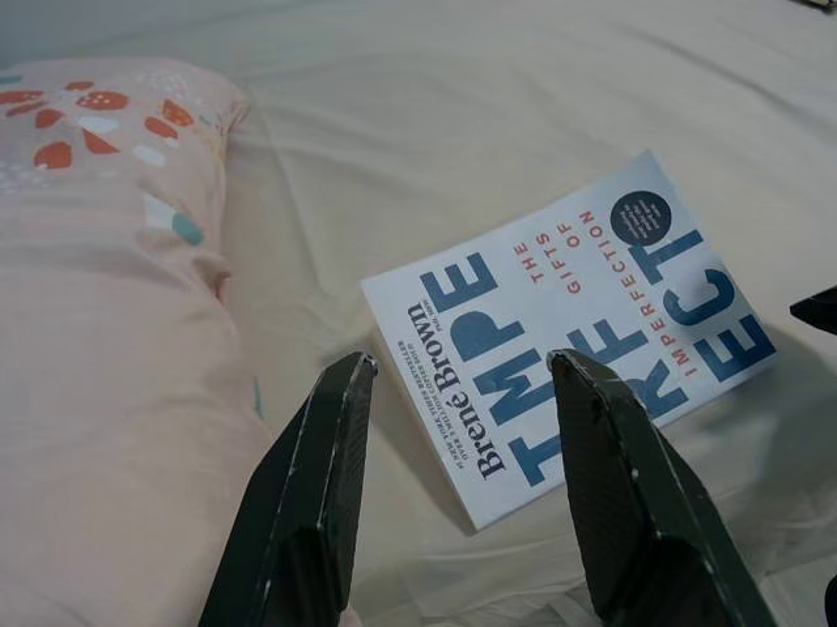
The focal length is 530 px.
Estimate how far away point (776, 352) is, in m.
0.305
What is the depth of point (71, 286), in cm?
25.8
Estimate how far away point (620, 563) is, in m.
0.073
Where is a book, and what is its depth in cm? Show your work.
Position in the image: (608, 274)
Opposite edges: (416, 408), (711, 251)
Size in pixels = √((711 − 416)² + (408 − 251)²) = 334 px
Actual size ≈ 20.3 cm
Distance from the camera = focal length × actual size / size in pixels = 530 × 20.3 / 334 = 32.2 cm
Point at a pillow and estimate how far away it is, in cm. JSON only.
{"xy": [135, 438], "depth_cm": 21.6}
